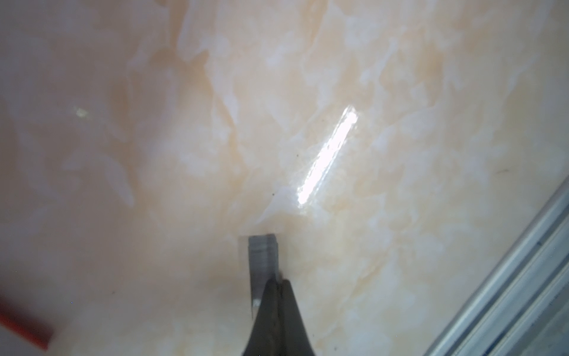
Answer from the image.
> If I'm looking through this camera, how far away is the spot at pixel (493, 248)?
a: 8.1 cm
b: 11.5 cm
c: 5.7 cm
b: 11.5 cm
> If I'm looking through this camera, how far away is the spot at pixel (221, 199)?
a: 4.4 cm
b: 8.4 cm
c: 15.7 cm
b: 8.4 cm
> What's the camera's distance to the spot at pixel (288, 141)?
a: 15.7 cm
b: 8.2 cm
b: 8.2 cm
> Nearer to camera: the spot at pixel (448, 284), or the spot at pixel (186, 214)?
a: the spot at pixel (186, 214)
b: the spot at pixel (448, 284)
a: the spot at pixel (186, 214)
> Looking at this photo, what's the depth of the spot at pixel (226, 254)?
a: 4.3 cm
b: 9.0 cm
c: 18.8 cm
d: 39.3 cm
b: 9.0 cm
> How far is the spot at pixel (293, 202) from where the picture was taken?
a: 16.7 cm
b: 31.3 cm
c: 8.9 cm
c: 8.9 cm
